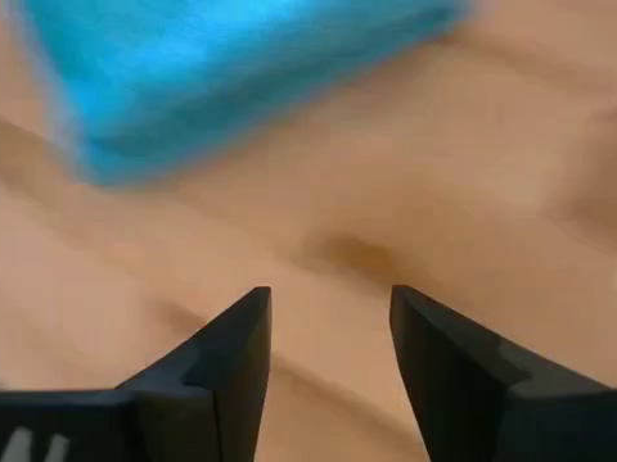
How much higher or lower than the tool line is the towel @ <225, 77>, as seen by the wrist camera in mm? Up by 55 millimetres
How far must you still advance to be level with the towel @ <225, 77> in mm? About 71 millimetres
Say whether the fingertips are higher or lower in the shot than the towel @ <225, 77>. Lower
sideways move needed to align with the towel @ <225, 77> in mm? Left by 37 millimetres
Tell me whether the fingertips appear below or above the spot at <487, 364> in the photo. Above
